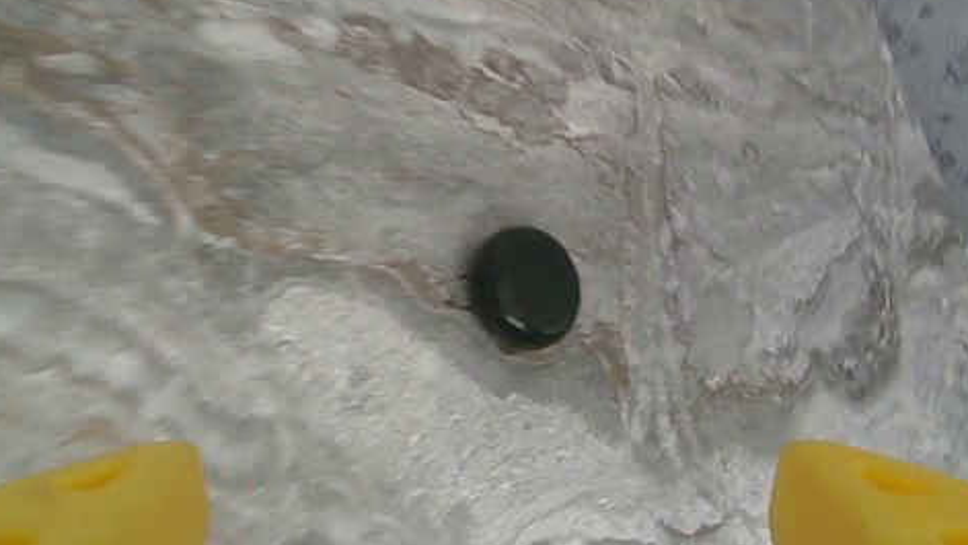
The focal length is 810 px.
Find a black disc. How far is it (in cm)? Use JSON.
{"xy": [523, 284], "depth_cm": 31.1}
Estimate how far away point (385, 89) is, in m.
0.328
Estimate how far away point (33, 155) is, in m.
0.243
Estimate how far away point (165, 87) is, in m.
0.274
